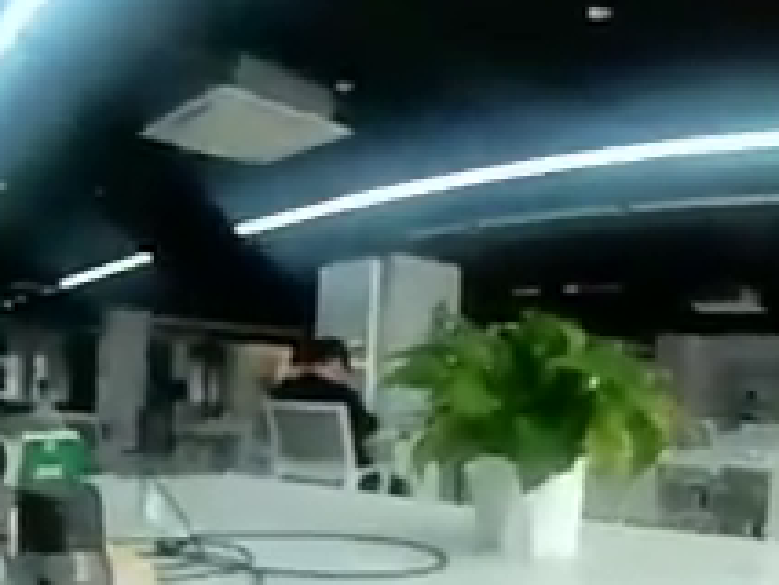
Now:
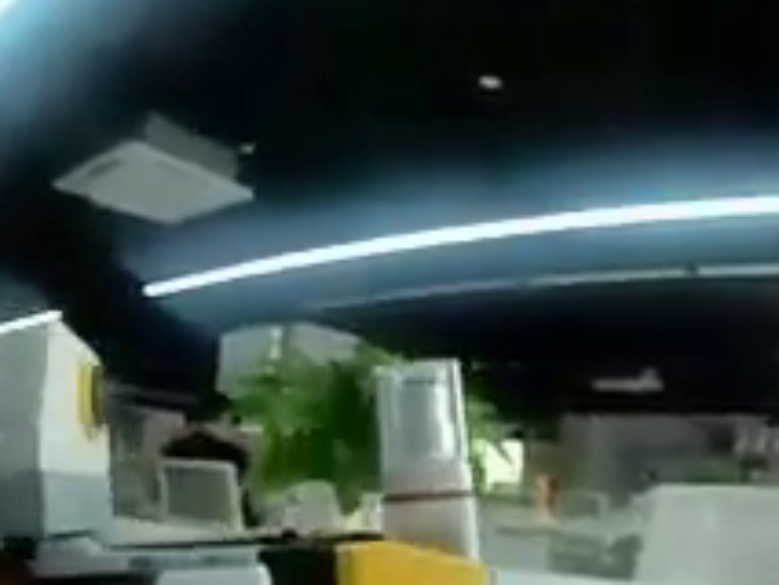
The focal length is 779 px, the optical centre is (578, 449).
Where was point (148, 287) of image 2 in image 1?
[241, 226]
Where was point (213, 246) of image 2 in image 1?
[310, 183]
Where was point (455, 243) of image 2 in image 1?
[558, 171]
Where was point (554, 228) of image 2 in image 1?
[656, 156]
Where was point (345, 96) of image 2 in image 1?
[444, 30]
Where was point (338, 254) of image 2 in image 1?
[437, 185]
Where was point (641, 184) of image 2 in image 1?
[750, 111]
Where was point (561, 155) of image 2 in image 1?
[668, 83]
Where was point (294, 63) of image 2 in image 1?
out of view
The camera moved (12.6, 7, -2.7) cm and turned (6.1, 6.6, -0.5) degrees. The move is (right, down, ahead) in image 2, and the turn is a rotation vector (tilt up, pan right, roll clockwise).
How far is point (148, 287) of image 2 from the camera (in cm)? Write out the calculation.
Match in image 1: (241, 226)
Lens distortion: too large to triangulate
Depth ≈ 495.7 cm
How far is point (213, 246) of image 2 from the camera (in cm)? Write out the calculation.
Match in image 1: (310, 183)
Lens distortion: too large to triangulate
Depth ≈ 451.2 cm
